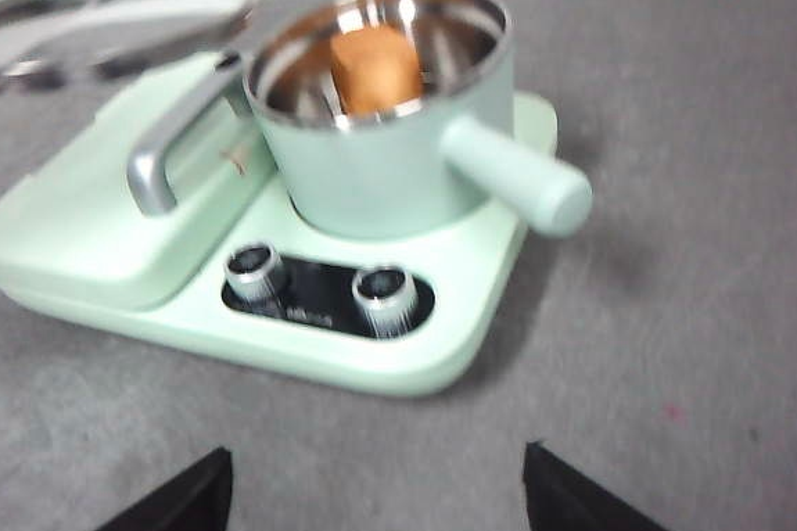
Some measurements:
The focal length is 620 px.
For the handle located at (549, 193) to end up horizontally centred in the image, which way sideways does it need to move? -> left
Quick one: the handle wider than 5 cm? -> no
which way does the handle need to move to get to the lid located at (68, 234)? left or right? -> left
